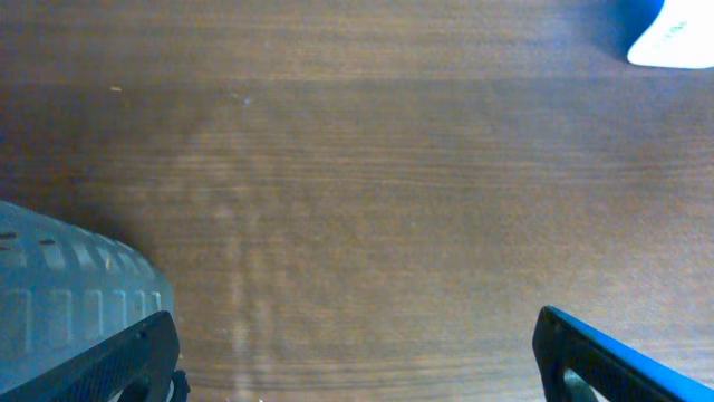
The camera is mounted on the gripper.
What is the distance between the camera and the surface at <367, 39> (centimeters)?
Close to 35.1 cm.
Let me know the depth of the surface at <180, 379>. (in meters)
It's roughly 0.278 m from the lens.
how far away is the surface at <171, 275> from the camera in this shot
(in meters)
0.303 m from the camera.
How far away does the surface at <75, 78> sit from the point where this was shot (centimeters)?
Around 34.6 cm.
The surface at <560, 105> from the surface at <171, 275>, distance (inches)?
Close to 14.9 in.
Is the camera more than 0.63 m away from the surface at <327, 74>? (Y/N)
N.
